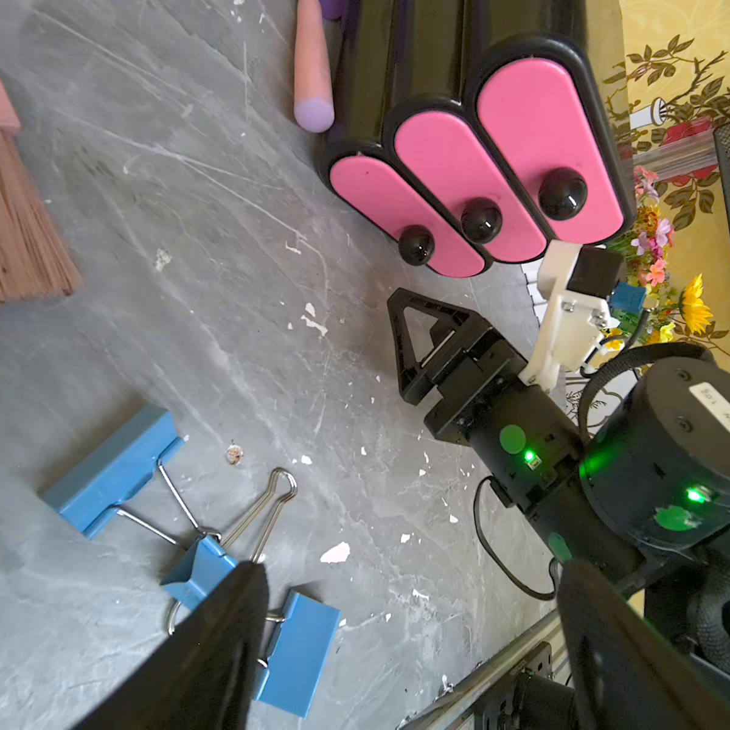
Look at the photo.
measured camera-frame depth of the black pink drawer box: 0.251 metres
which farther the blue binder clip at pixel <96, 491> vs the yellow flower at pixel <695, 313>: the yellow flower
